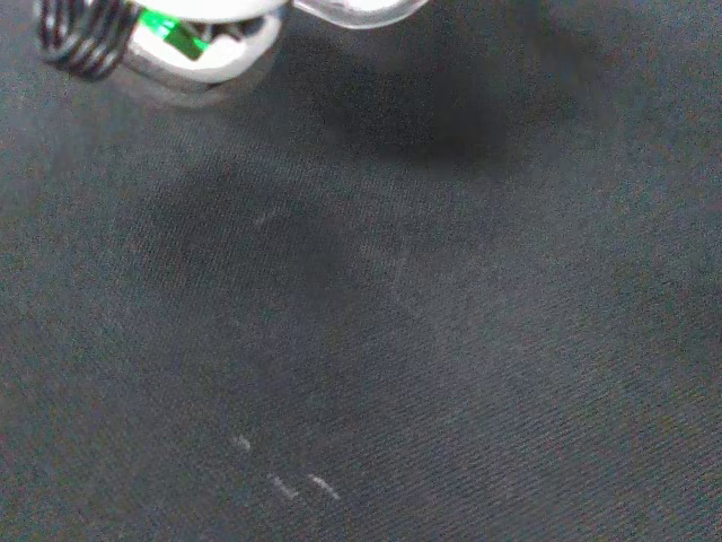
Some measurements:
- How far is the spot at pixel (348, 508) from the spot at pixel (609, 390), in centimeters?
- Roughly 4.8 cm.
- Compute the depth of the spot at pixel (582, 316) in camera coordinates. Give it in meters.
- Roughly 0.122 m.
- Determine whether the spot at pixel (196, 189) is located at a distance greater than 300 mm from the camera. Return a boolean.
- False
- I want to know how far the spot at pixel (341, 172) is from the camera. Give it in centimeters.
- Roughly 13.3 cm.
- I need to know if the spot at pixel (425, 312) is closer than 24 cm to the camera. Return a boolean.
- True
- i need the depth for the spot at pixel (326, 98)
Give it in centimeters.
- Roughly 14.1 cm.
